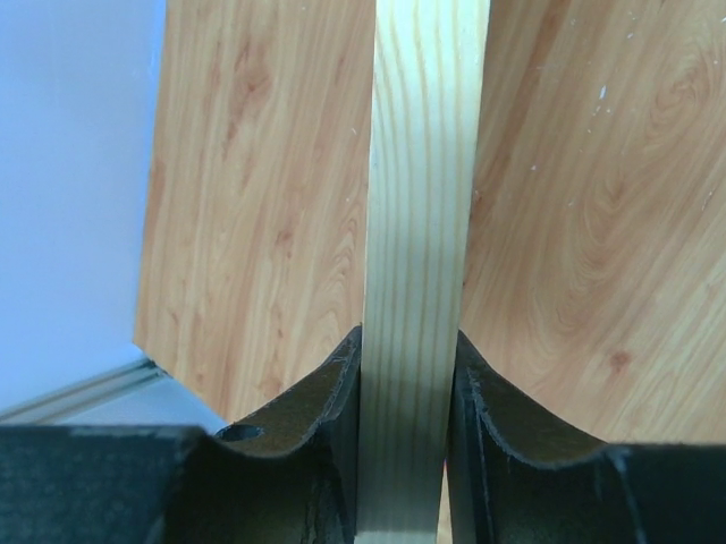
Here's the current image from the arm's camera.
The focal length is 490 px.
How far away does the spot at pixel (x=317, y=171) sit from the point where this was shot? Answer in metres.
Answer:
0.50
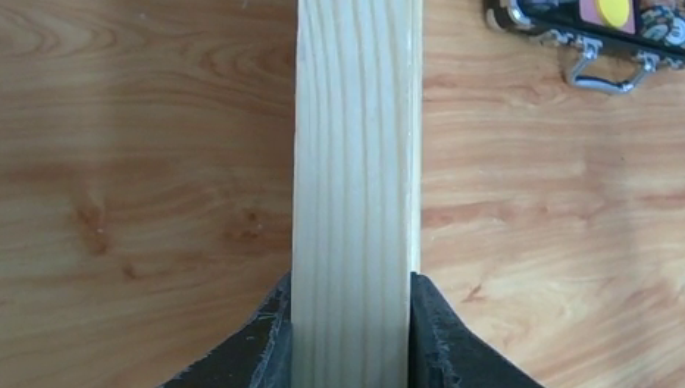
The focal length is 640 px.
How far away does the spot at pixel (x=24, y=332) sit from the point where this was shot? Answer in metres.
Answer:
0.31
